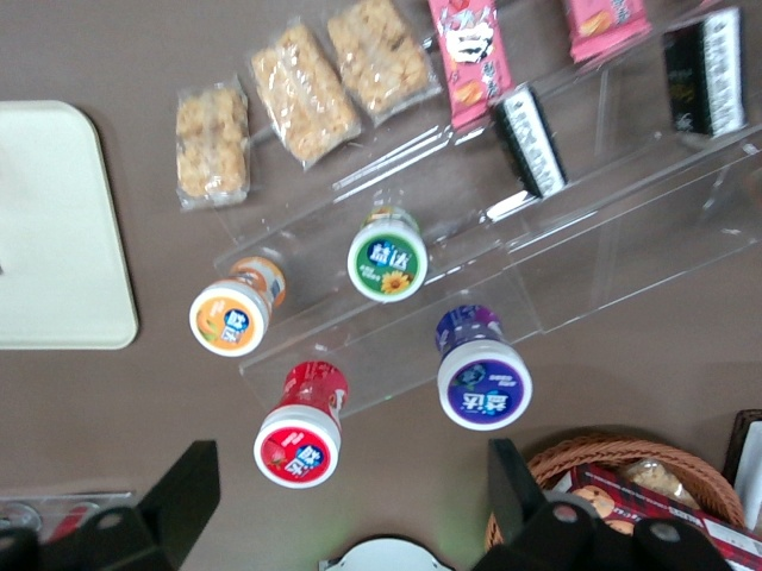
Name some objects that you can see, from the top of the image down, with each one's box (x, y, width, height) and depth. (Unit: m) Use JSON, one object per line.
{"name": "pink snack package", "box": [429, 0, 83, 130], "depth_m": 0.358}
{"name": "black snack box", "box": [662, 7, 83, 130], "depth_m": 0.289}
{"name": "clear acrylic tray", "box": [216, 33, 546, 382], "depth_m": 0.455}
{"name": "black snack box", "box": [492, 86, 75, 111], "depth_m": 0.307}
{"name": "white tray", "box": [0, 101, 138, 249], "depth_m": 0.513}
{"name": "brown wicker basket", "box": [486, 434, 258, 114], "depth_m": 0.504}
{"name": "red plaid cookie box", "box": [554, 464, 208, 107], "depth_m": 0.473}

